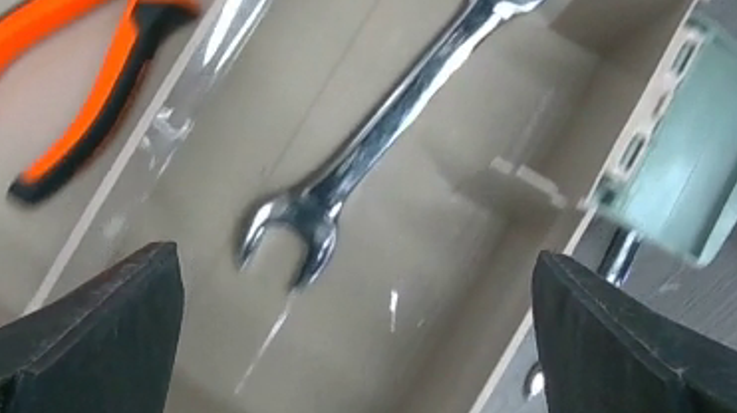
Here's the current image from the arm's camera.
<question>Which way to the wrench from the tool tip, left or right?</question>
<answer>Pretty sure it's left.</answer>
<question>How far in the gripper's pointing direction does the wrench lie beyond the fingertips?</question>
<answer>Around 5.9 inches forward.</answer>
